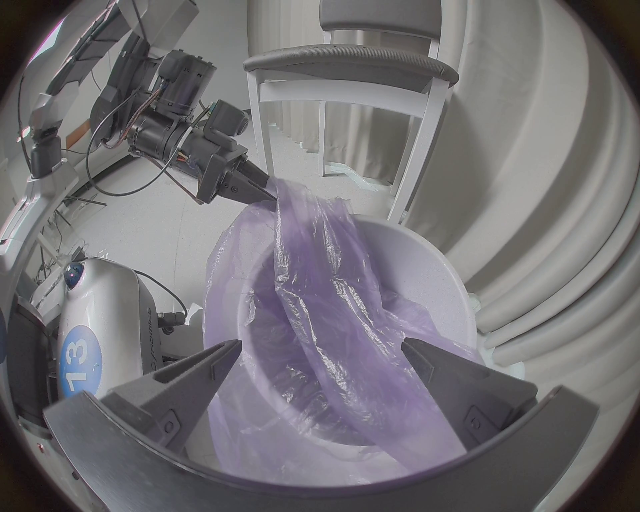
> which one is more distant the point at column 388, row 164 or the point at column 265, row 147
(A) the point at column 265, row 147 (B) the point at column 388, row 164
(B) the point at column 388, row 164
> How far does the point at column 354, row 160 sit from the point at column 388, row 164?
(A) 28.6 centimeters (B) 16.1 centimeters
(B) 16.1 centimeters
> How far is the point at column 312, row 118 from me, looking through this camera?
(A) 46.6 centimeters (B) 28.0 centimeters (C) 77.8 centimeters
(C) 77.8 centimeters
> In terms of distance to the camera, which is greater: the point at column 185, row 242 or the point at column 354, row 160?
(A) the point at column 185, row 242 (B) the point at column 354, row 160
(B) the point at column 354, row 160
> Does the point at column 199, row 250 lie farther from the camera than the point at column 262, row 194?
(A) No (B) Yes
(B) Yes
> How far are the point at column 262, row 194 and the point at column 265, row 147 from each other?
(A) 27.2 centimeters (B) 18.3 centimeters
(A) 27.2 centimeters
